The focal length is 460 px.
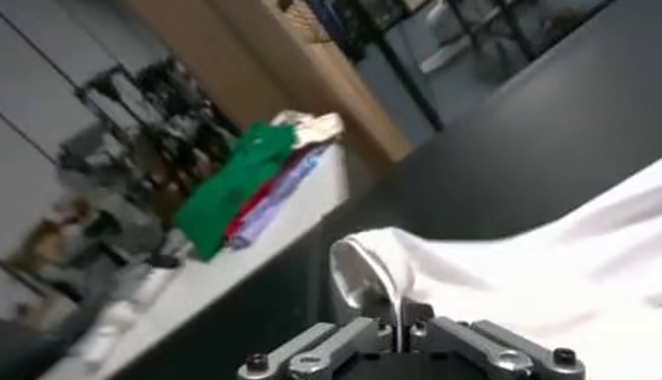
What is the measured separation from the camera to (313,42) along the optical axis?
61.32 inches

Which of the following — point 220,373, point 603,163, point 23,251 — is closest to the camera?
point 603,163

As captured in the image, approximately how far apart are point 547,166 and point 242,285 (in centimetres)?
44.5

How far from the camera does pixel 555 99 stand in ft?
1.515

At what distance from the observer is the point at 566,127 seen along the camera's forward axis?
41.3 centimetres

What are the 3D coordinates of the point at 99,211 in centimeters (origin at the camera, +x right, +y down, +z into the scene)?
(-119.3, 11.5, 252.7)

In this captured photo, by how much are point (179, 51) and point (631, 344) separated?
157.3 cm

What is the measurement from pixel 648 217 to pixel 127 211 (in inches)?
103.03

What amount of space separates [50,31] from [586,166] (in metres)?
5.791

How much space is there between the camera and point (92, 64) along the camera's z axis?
522.3cm

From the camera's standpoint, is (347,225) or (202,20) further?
(202,20)

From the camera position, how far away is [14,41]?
467.0 centimetres

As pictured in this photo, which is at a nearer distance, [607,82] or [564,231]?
[564,231]

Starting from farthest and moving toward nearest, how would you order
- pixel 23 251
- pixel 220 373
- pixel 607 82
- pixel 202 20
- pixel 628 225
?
pixel 23 251, pixel 202 20, pixel 220 373, pixel 607 82, pixel 628 225

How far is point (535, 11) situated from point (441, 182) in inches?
120.22

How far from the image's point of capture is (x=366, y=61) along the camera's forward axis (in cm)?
531.7

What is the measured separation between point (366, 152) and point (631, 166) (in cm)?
79.4

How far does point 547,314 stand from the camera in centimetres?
25.4

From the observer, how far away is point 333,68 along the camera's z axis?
5.775ft

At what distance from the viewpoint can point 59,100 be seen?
15.521ft

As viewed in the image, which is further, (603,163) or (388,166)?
(388,166)

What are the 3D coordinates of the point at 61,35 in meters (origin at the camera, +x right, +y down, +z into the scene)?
(-2.768, -1.590, 5.099)

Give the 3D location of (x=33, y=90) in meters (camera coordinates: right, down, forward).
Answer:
(-2.724, -0.910, 4.557)
